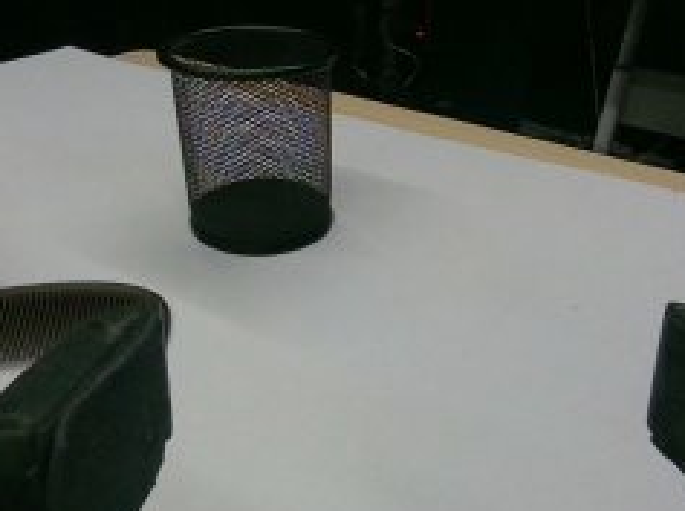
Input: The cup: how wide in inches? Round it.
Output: 3
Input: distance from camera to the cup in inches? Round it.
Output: 11
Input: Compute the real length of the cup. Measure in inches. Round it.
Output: 5
